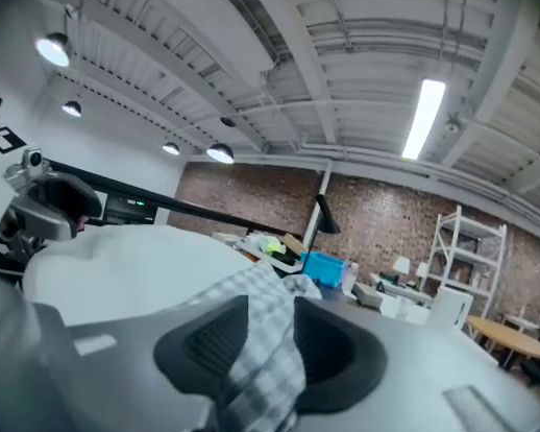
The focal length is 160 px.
Check the photo: how much farther is point (x=268, y=116) than point (x=216, y=89)? Measure in m. Answer: 0.48
between point (x=268, y=229) and point (x=161, y=173) which is further from camera Answer: point (x=161, y=173)
Work out how far point (x=316, y=191) is from the camera's viewpoint. Measure in m. Answer: 3.07
How far from the camera would you say point (x=310, y=195) is? Measure in m. Answer: 3.11
How far from point (x=216, y=89) is point (x=268, y=116)? Measure in m. Answer: 1.11
Can you tell how far point (x=330, y=142) is from the camera? Measure in m. Answer: 2.55
